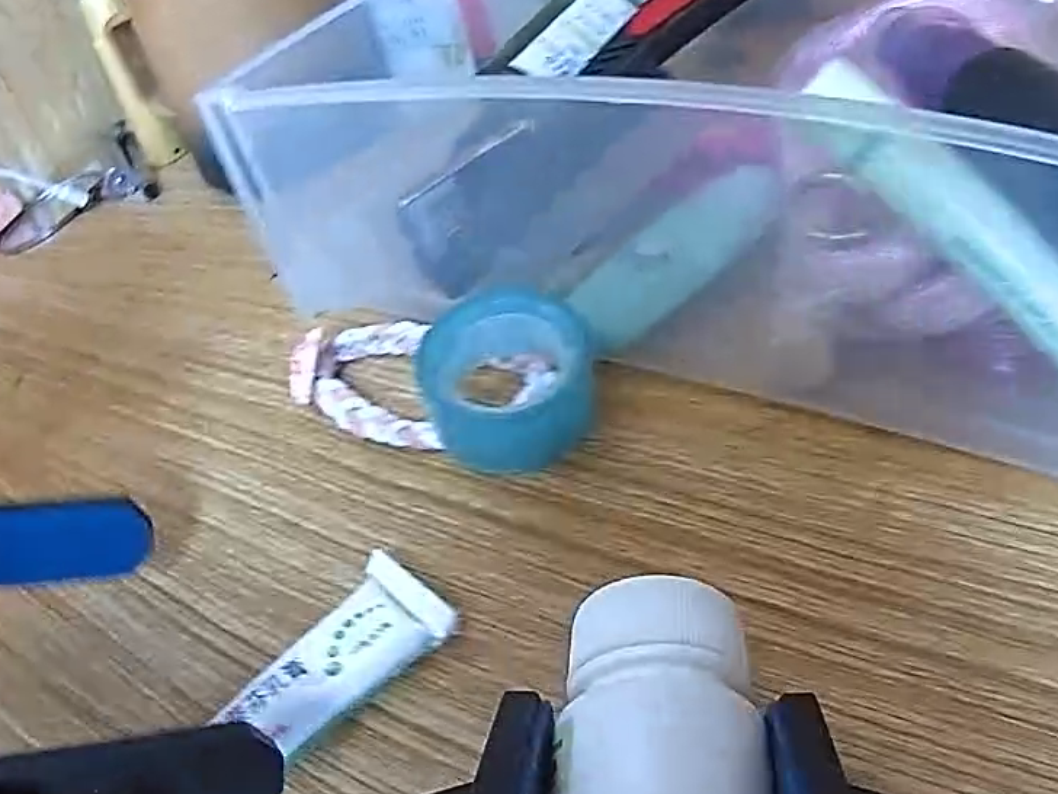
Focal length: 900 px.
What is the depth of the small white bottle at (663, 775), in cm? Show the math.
Actual size ≈ 2.6 cm
Opposite edges: (555, 775), (769, 775)
Size in pixels = 769 − 555 = 214 px
Distance from the camera = focal length × actual size ÷ size in pixels = 900 × 2.6 ÷ 214 = 10.9 cm
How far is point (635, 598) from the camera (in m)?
0.123
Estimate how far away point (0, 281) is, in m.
0.349
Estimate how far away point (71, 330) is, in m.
0.290
